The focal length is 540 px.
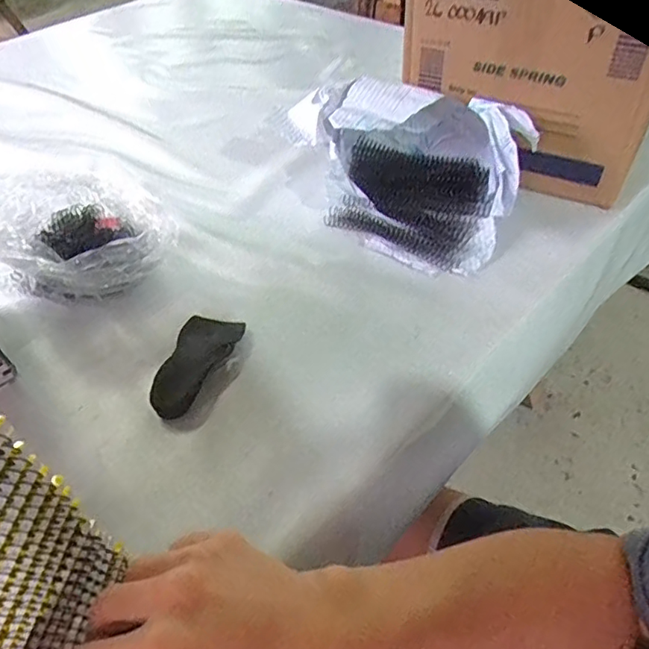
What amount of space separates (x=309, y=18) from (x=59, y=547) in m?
1.219

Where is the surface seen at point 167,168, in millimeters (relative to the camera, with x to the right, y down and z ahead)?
(-216, -213, 742)

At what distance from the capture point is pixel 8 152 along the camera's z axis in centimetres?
80.0

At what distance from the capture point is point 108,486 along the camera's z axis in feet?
1.403

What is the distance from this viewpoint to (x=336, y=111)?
61.1 centimetres

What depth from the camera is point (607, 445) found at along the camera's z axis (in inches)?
50.58

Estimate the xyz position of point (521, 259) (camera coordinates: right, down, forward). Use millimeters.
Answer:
(198, -65, 545)

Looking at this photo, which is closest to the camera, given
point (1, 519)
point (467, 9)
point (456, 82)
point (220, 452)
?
point (1, 519)

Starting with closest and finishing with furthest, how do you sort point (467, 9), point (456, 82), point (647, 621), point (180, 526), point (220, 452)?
point (647, 621) < point (180, 526) < point (220, 452) < point (467, 9) < point (456, 82)

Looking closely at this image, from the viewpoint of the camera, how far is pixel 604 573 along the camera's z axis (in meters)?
0.281

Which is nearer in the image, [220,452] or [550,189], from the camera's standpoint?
[220,452]

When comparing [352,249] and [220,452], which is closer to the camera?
[220,452]

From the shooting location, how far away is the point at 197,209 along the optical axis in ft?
2.162

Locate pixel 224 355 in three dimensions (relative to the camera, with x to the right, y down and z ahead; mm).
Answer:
(-94, 29, 510)

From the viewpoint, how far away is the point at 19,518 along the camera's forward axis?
250 millimetres

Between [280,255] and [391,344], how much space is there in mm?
171

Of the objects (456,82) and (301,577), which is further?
(456,82)

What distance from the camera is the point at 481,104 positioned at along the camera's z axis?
572mm

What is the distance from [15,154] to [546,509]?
1.209m

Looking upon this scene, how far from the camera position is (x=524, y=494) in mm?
1200

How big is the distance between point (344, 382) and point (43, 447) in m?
0.258

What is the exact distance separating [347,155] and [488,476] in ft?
2.813

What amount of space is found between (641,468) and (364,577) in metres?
1.215
